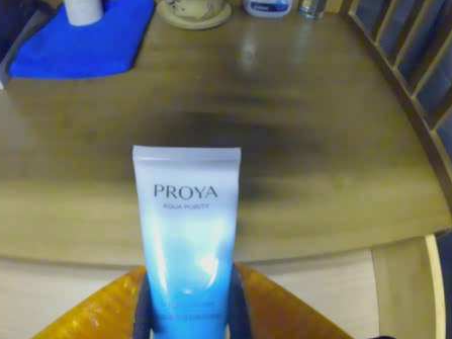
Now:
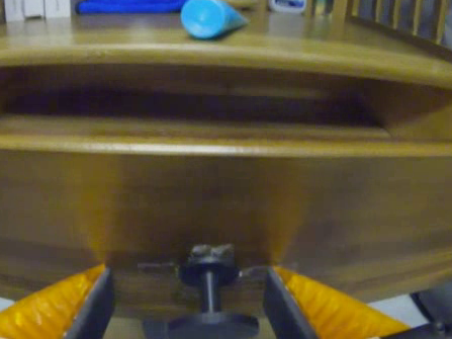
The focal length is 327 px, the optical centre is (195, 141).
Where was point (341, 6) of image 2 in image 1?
[336, 0]
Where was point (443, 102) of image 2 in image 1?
hidden
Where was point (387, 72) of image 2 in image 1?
[332, 252]
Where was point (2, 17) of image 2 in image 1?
out of view
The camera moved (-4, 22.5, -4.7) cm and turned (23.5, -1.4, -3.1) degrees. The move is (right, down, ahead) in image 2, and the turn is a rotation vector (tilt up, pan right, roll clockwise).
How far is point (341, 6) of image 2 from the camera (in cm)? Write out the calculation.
Same point in image 1: (336, 0)
Lens distortion: too large to triangulate
Depth by eye ≈ 47.5 cm
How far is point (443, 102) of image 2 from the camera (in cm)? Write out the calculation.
Same point in image 1: hidden, so can't triangulate
Depth by eye ≈ 24.6 cm
